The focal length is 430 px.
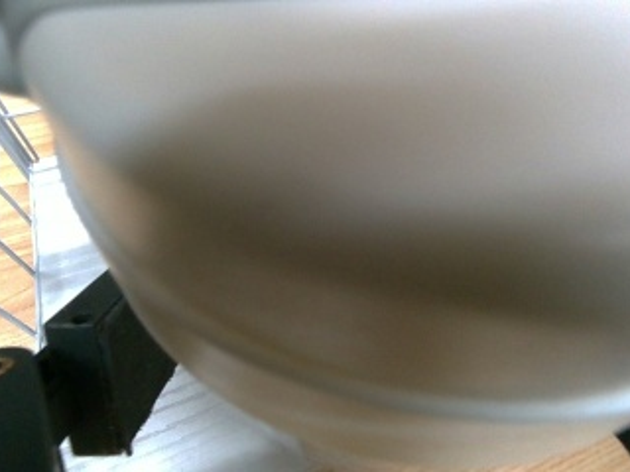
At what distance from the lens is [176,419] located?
12.3cm

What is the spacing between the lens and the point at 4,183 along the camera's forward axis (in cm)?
18.4

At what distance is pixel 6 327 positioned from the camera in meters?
0.15

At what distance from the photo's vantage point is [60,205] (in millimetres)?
167

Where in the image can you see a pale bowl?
(410,197)

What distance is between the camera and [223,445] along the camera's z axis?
0.391 feet

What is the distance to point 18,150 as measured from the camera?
17.9 centimetres

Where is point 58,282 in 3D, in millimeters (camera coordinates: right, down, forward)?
(-89, 16, 147)

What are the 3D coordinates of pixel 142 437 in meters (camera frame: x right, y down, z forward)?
(-0.049, 0.057, 0.121)

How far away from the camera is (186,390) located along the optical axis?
12.7cm

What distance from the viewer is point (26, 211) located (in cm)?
17.3

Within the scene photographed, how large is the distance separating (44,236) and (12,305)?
28mm

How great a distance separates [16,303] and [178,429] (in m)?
0.09
